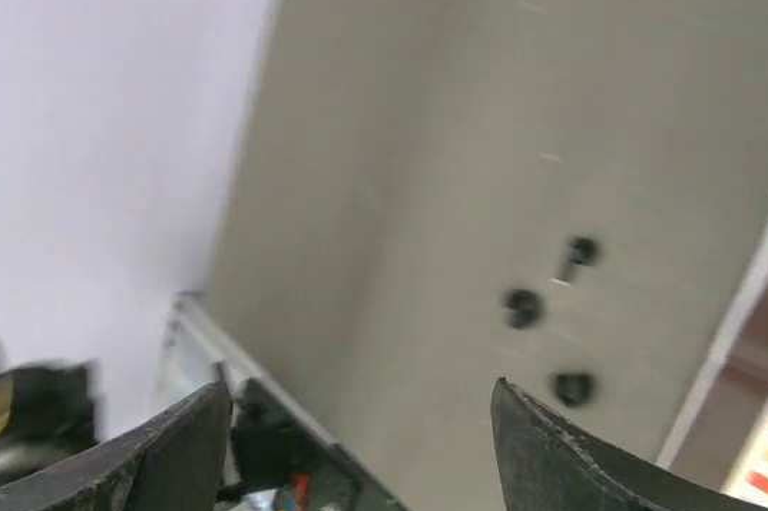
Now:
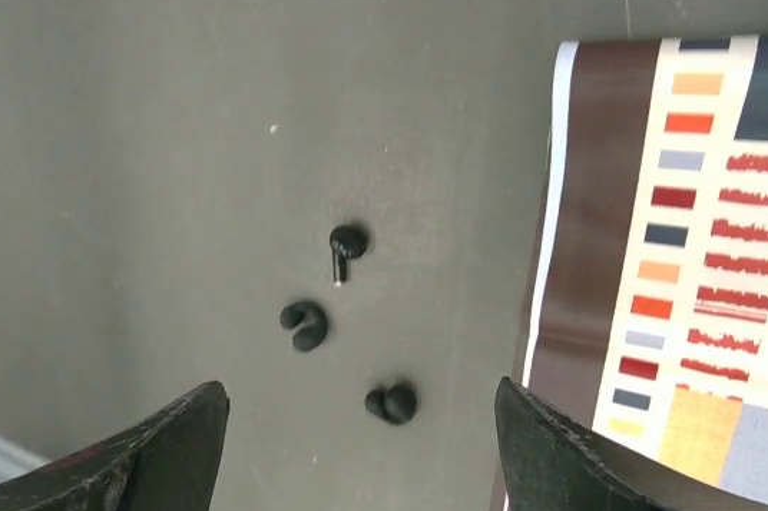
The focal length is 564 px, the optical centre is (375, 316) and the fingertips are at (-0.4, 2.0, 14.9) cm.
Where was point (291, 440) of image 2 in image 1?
[470, 399]
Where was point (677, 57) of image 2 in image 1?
out of view
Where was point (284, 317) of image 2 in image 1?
[504, 298]
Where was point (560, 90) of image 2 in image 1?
out of view
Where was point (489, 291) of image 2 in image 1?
[686, 316]
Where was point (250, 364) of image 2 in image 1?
[460, 328]
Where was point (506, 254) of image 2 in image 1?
[712, 290]
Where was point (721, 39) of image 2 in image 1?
out of view
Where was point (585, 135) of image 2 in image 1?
out of view
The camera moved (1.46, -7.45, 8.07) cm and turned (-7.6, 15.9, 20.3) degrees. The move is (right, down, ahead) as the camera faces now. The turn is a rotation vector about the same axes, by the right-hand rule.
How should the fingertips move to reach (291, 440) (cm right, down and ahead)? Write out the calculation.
In image 1: (470, 399)
Lens distortion: small
Without the rotation = (470, 399) rotated by (7.6, -15.9, -20.3) degrees = (325, 314)
Disparity in y = 314 - 440 = -126 px
Pixels from centre = 314 - 316 = -2 px
Depth = (focal length * move down - pixels from centre * move ahead) / disparity = (564 * (-7.45) - (-2) * 8.07) / (-126) = (-4201.8 - (-16.14)) / (-126) = -4185.66 / (-126) = 33.2 cm
Right of the camera = (x - centre x) * depth / focal length = (291 - 375) * 33.2 / 564 = -4.9 cm
Down from the camera = (y - centre y) * depth / focal length = (440 - 316) * 33.2 / 564 = 7.3 cm
Offset = (right, down, depth) - fingertips = (-4.9, 7.3, 33.2) - (-0.4, 2.0, 14.9) = (-4.5, 5.3, 18.3) cm
Between the fingers? no
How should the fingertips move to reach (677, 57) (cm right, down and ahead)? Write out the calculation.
In image 1: out of view, so can't triangulate
Depth ≈ 18.0 cm
Right of the camera ≈ 9.8 cm
Down from the camera ≈ -8.4 cm
Offset = (right, down, depth) - fingertips = (9.8, -8.4, 18.0) - (-0.4, 2.0, 14.9) = (10.2, -10.4, 3.1) cm
Between the fingers? no
